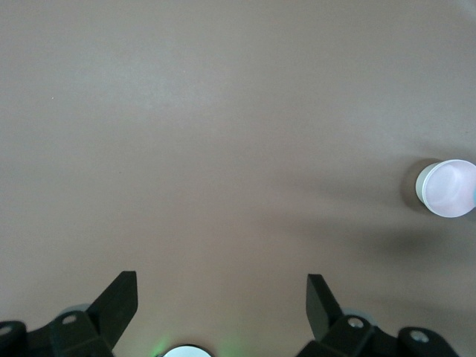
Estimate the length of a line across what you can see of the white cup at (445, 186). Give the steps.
Real size ≈ 11.7 cm
Opposite edges: (445, 161), (445, 216)
Size in the image = 216 - 161 = 55 px
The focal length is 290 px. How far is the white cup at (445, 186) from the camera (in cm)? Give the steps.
Distance from the camera = focal length · real size / size in the image = 290 · 11.7 / 55 = 61.7 cm
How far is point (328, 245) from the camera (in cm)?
65.5
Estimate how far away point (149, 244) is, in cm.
66.4
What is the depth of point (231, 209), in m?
0.645
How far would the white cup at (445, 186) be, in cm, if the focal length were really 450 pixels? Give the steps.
Distance from the camera = focal length · real size / size in the image = 450 · 11.7 / 55 = 95.7 cm
